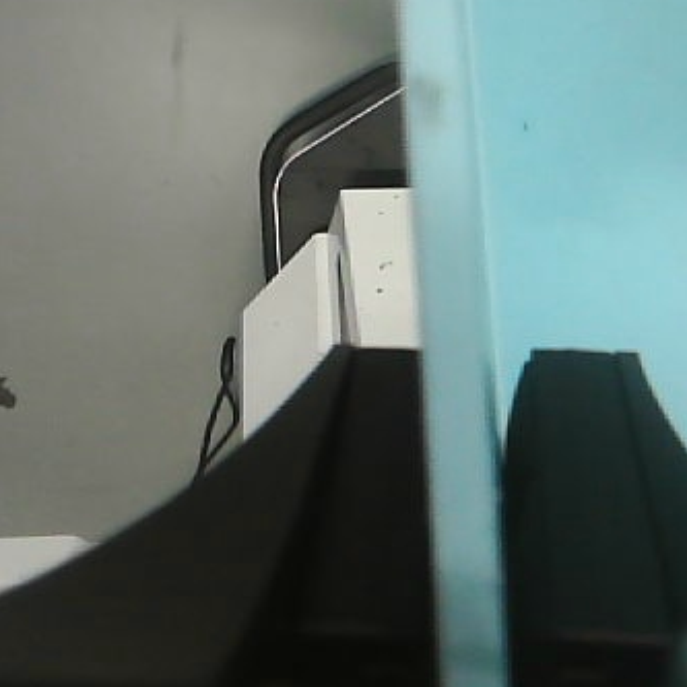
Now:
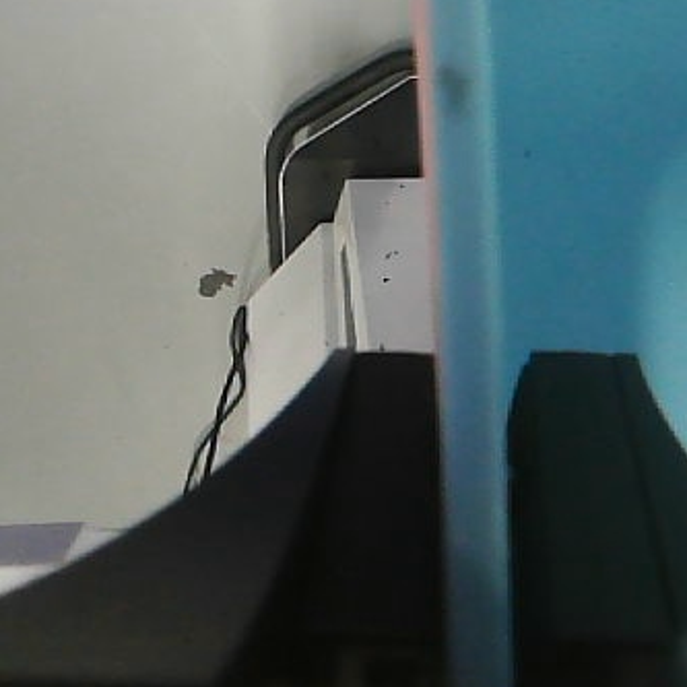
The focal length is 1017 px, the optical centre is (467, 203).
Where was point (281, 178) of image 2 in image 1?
[276, 188]
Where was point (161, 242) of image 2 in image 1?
[156, 255]
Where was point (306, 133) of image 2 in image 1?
[301, 142]
